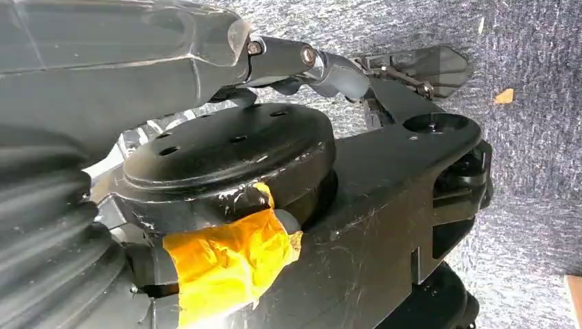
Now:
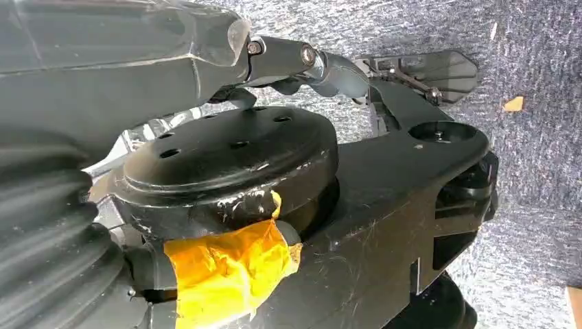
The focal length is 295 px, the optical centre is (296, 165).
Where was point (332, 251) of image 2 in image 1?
[333, 241]
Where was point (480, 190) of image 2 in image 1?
[475, 178]
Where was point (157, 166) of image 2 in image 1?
[157, 163]
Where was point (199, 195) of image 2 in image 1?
[200, 189]
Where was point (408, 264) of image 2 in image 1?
[408, 253]
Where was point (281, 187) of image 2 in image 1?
[281, 177]
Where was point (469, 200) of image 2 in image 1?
[464, 188]
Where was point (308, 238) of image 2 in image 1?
[309, 229]
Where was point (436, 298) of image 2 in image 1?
[437, 289]
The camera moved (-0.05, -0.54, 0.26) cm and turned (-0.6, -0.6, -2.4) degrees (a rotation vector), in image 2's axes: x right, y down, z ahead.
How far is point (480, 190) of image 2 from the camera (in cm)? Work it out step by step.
Match in image 1: (475, 178)
Lens distortion: small
Without the rotation = (475, 178) rotated by (0.6, 0.6, 2.4) degrees = (479, 183)
Disparity in y = 183 - 190 = -7 px, too small to triangulate
Depth ~ 19.8 cm
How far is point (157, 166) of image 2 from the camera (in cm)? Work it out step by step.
Match in image 1: (157, 163)
Lens distortion: small
Without the rotation = (157, 163) rotated by (0.6, 0.6, 2.4) degrees = (161, 154)
Disparity in y = 154 - 166 = -12 px
Pixels from centre = 154 - 165 = -11 px
Depth = (focal length * move down - pixels from centre * move ahead) / disparity = (295 * (-0.54) - (-11) * 0.26) / (-12) = (-159.3 - (-2.86)) / (-12) = -156.44 / (-12) = 13.0 cm
